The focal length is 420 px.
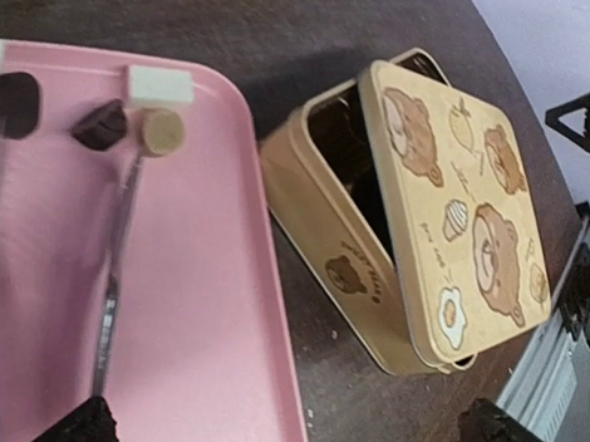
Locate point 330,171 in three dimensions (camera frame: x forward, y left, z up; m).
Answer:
(0.207, -0.018, 0.024)

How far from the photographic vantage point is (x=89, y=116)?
0.19 metres

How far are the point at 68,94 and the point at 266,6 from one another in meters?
0.18

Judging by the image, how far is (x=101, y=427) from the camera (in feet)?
0.28

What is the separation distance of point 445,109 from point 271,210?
13.9 cm

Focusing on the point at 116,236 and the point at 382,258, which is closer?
the point at 116,236

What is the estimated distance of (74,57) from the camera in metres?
0.19

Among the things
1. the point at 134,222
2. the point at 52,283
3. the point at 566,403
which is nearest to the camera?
the point at 52,283

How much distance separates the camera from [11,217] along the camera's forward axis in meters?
0.16

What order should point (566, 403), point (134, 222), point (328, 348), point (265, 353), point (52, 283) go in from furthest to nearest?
1. point (566, 403)
2. point (328, 348)
3. point (265, 353)
4. point (134, 222)
5. point (52, 283)

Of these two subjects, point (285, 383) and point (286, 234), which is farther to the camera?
point (286, 234)

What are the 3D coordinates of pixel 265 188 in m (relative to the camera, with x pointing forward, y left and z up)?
(0.244, 0.017, 0.019)

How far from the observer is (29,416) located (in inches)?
5.61

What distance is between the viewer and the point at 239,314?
0.22 metres

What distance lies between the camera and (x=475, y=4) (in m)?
0.69

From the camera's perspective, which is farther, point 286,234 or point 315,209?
point 286,234

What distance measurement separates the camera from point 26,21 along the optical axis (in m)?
0.19

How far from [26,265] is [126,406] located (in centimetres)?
7.7

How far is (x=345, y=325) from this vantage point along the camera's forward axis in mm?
259

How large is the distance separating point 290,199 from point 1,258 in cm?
15.3

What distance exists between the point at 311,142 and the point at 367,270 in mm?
76

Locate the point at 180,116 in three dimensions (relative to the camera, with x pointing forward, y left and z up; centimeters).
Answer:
(22.1, 6.3, 5.7)

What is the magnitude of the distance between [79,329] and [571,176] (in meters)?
0.80
